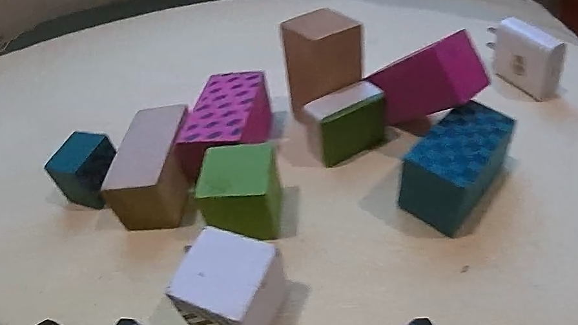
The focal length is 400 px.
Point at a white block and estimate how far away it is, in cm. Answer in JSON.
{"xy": [227, 289], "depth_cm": 12.3}
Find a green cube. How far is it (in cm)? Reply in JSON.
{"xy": [239, 188], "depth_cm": 15.2}
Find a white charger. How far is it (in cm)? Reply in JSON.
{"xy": [530, 66], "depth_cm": 20.0}
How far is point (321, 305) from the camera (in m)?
0.146
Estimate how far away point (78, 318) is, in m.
0.155
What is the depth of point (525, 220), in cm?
15.5
